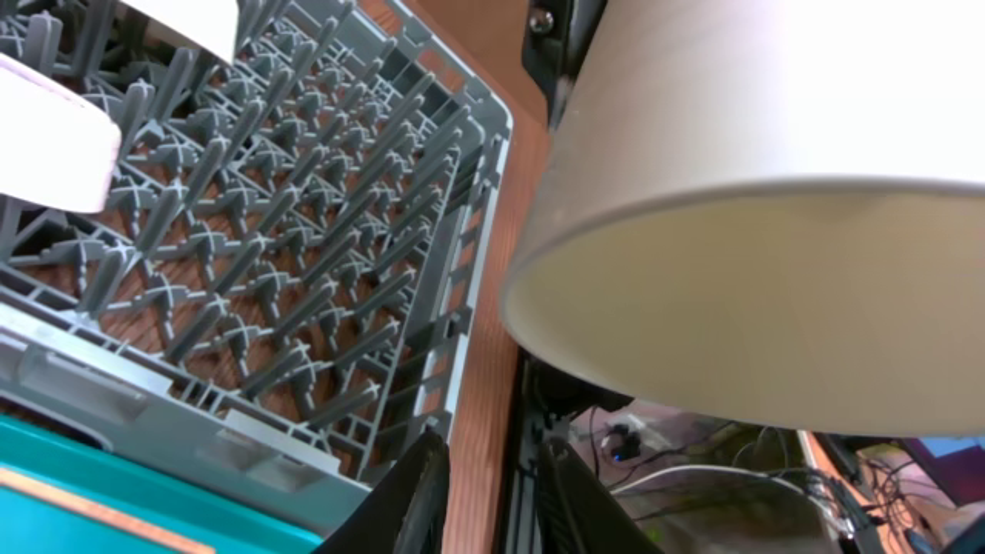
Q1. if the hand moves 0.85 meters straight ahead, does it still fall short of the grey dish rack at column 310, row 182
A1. No.

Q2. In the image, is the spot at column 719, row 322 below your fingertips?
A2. No.

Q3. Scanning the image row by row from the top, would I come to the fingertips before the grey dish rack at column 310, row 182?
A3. No.

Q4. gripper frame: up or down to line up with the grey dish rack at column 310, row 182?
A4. Down.

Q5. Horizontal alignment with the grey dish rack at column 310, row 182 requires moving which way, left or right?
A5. Left.

